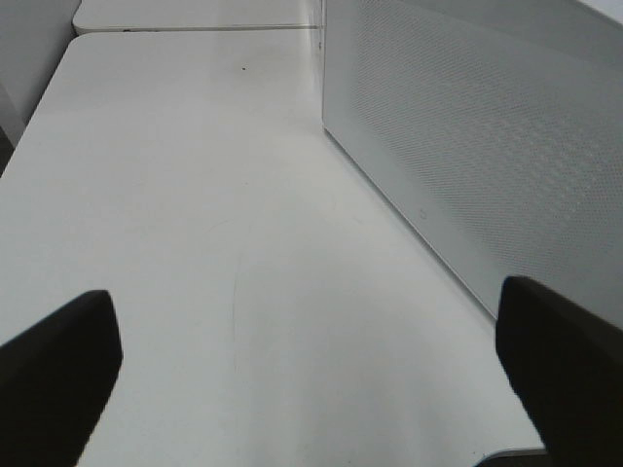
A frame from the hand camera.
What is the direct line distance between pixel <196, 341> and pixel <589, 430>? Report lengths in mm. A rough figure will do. ~342 millimetres
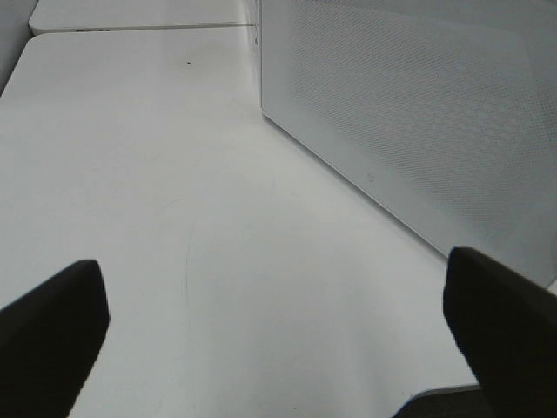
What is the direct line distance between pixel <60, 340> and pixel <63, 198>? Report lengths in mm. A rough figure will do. ~419 millimetres
